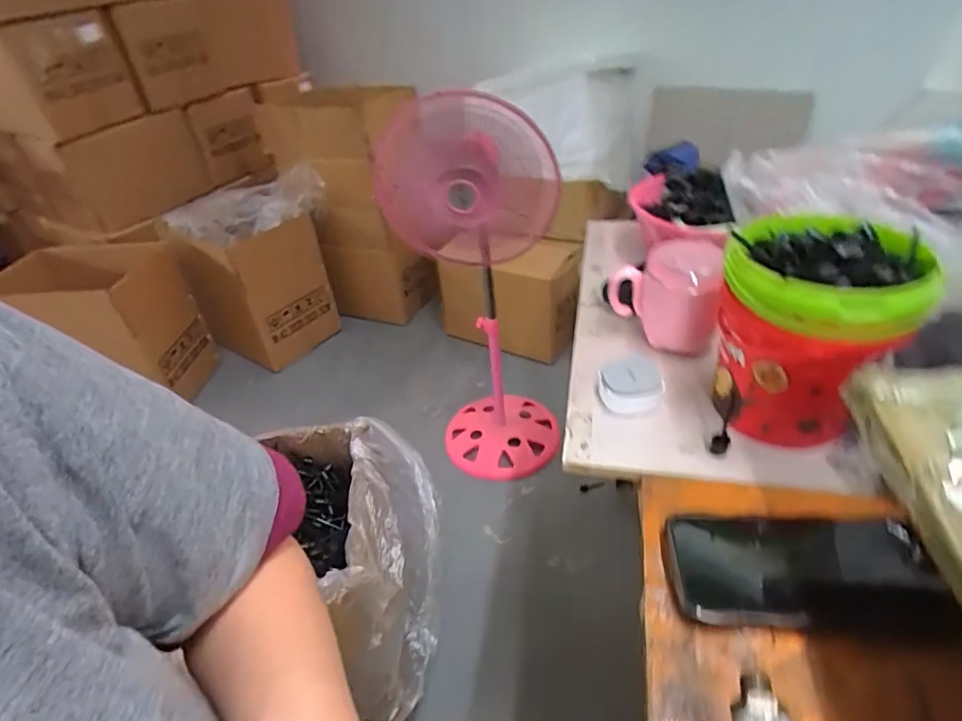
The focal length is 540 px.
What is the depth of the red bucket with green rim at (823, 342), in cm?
42.8
